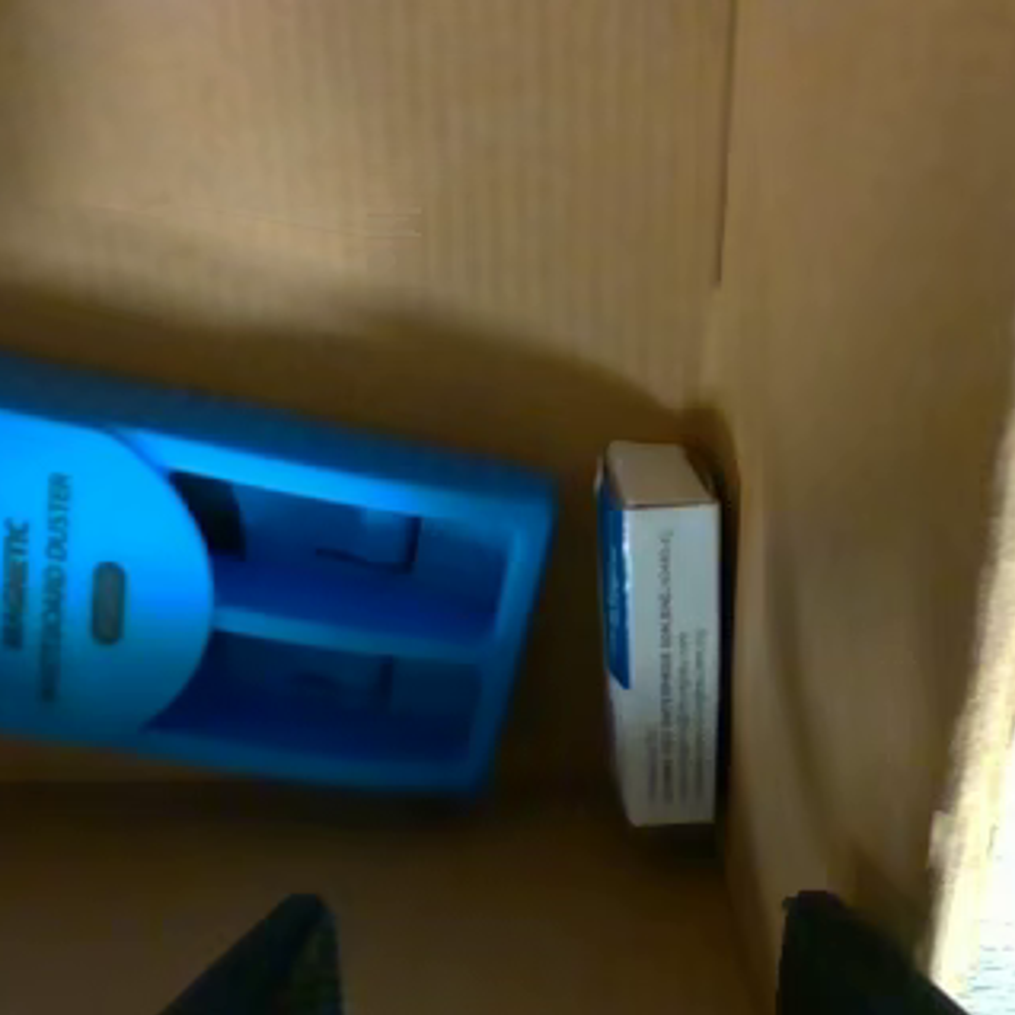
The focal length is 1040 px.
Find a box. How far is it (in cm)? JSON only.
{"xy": [659, 509], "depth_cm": 14.3}
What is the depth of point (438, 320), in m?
0.162
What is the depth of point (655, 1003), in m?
0.131
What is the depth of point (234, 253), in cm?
15.7
